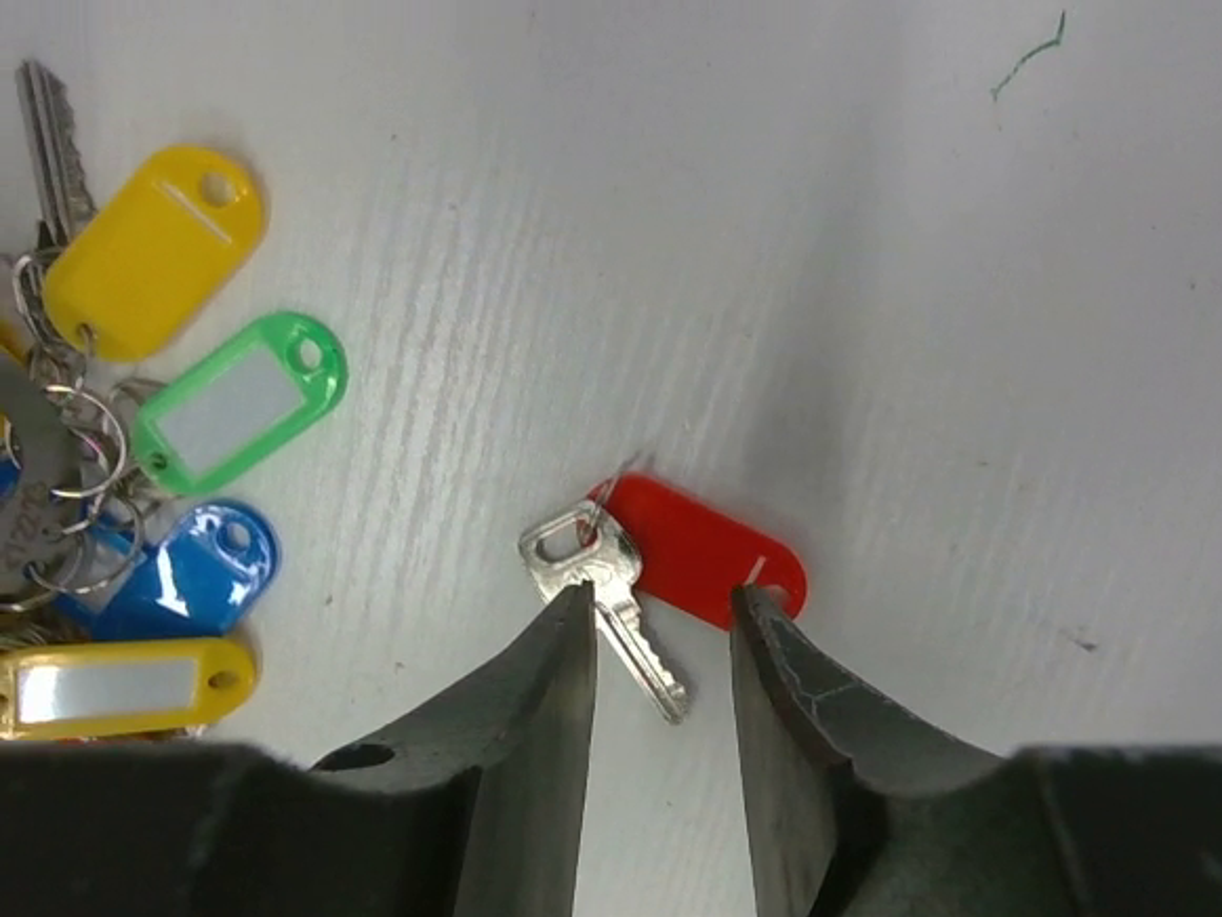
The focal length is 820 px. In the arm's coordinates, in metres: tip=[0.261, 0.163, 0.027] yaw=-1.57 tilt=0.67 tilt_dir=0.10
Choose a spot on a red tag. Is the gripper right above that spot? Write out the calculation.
Red tag: at (699, 552)
Where the gripper would land: (669, 572)
Error right in the picture: about 0.006 m
Error up in the picture: about 0.005 m
Picture right, in the arm's axes = (cos(yaw), sin(yaw)) = (cos(-1.57), sin(-1.57)) = (0.001, -1.000)
Picture up, in the arm's axes = (-sin(yaw), cos(yaw)) = (1.000, 0.001)
Move = error right * picture right + error up * picture up = 0.006 * (0.001, -1.000) + 0.005 * (1.000, 0.001) = (0.005, -0.006) m
Goal = tip + move = (0.261, 0.163) + (0.005, -0.006) = (0.266, 0.157) m
Length of the move = sqrt(0.005^2 + (-0.006)^2) = 0.008 m
Lined up (within 0.02 m)? 0.008 < 0.02, so yes
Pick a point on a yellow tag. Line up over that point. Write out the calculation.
Yellow tag: at (184, 221)
Where the gripper would land: (669, 572)
Error right in the picture: about -0.092 m
Error up in the picture: about 0.067 m
Picture right, in the arm's axes = (cos(yaw), sin(yaw)) = (cos(-1.57), sin(-1.57)) = (0.001, -1.000)
Picture up, in the arm's axes = (-sin(yaw), cos(yaw)) = (1.000, 0.001)
Move = error right * picture right + error up * picture up = -0.092 * (0.001, -1.000) + 0.067 * (1.000, 0.001) = (0.067, 0.092) m
Goal = tip + move = (0.261, 0.163) + (0.067, 0.092) = (0.328, 0.255) m
Length of the move = sqrt(0.067^2 + 0.092^2) = 0.114 m
Lined up already (within 0.02 m)? 0.114 >= 0.02, so no
